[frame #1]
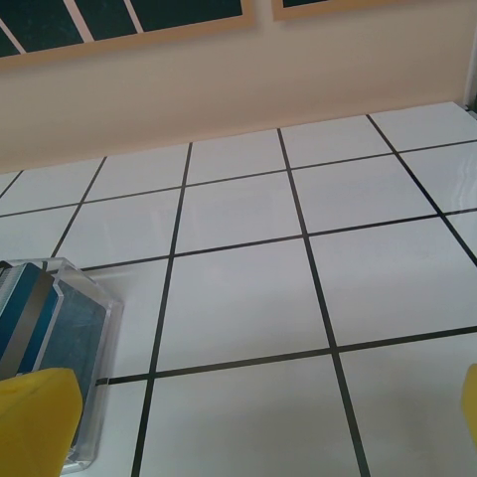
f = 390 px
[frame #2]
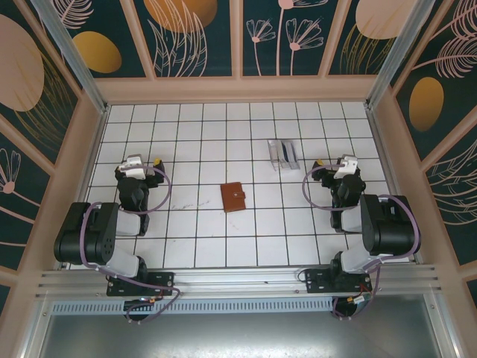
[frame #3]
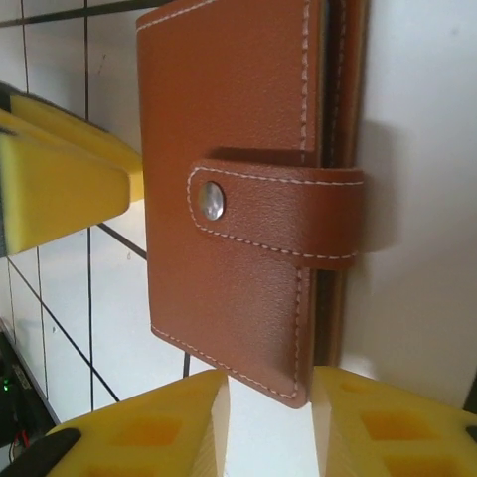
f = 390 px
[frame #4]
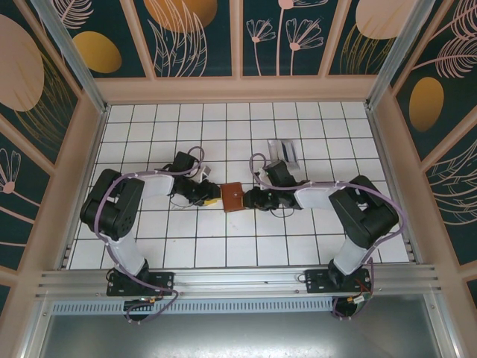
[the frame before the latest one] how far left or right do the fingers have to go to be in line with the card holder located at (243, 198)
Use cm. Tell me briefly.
Approximately 0.6 cm left.

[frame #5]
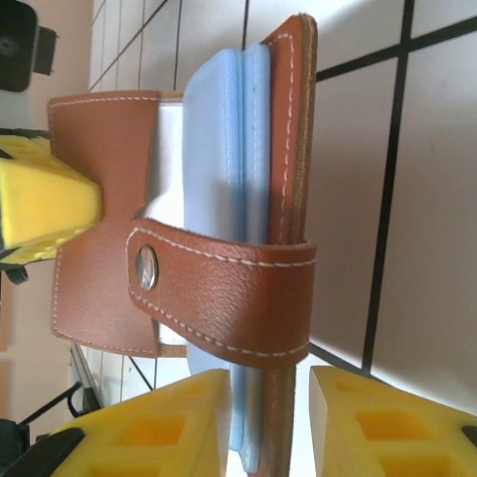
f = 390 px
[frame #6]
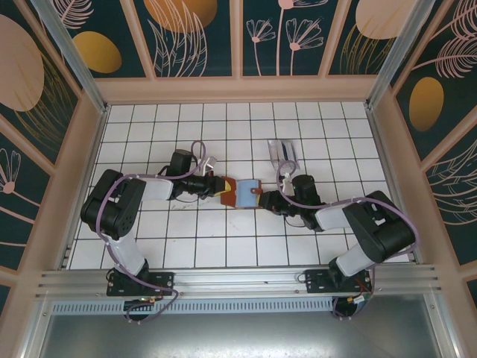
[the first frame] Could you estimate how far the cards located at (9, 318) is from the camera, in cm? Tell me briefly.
About 18.3 cm from the camera.

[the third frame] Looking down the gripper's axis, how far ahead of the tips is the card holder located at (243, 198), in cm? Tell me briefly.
2.1 cm more.

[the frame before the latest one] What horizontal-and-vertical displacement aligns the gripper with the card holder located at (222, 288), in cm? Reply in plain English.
1.0 cm left and 2.8 cm up in the end effector's frame.

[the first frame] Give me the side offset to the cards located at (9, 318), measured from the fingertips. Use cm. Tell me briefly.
Looks like 12.1 cm left.

